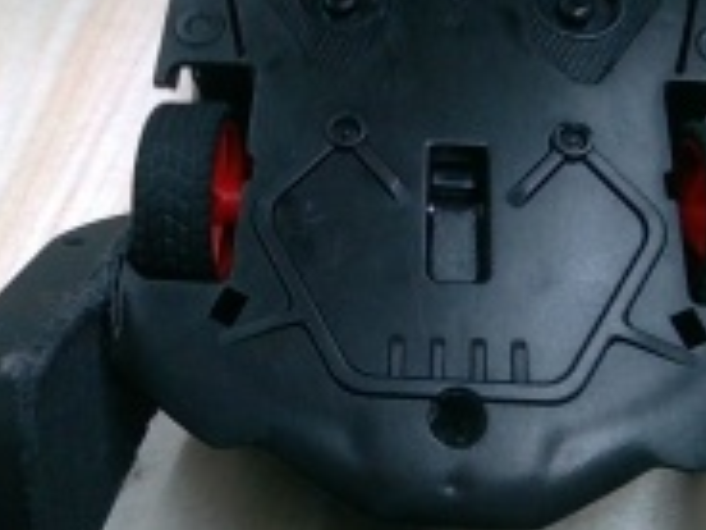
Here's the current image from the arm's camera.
(1) Find the distance between the red-hubbed wheel at x=189, y=193 and the camera.
Solution: 7.6 centimeters
(2) Find the distance between the toy car at x=470, y=228 and the camera.
Solution: 7.7 centimeters
(3) Find the distance between the surface at x=531, y=255 and the camera.
Solution: 7.4 centimeters
